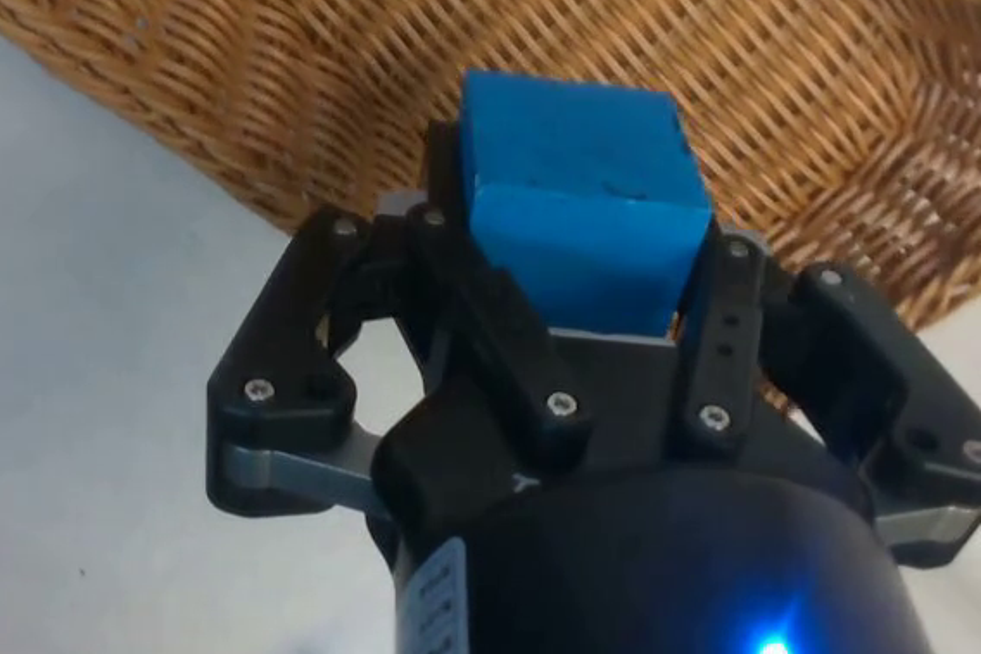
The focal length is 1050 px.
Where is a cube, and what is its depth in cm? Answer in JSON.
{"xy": [577, 209], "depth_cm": 17.9}
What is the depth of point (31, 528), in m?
0.49
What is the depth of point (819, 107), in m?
0.34
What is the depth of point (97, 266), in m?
0.39
